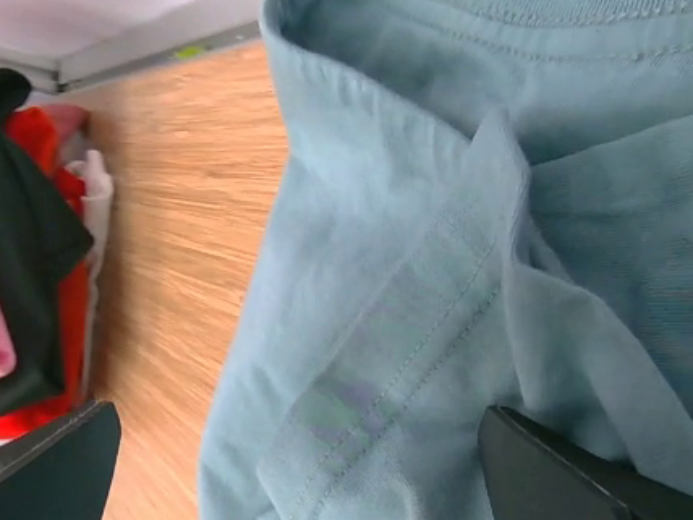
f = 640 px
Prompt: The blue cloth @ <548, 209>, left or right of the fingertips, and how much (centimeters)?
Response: 5.5 centimeters right

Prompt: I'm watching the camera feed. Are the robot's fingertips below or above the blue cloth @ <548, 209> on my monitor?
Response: below

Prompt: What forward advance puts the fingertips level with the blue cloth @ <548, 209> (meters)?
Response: 0.027 meters

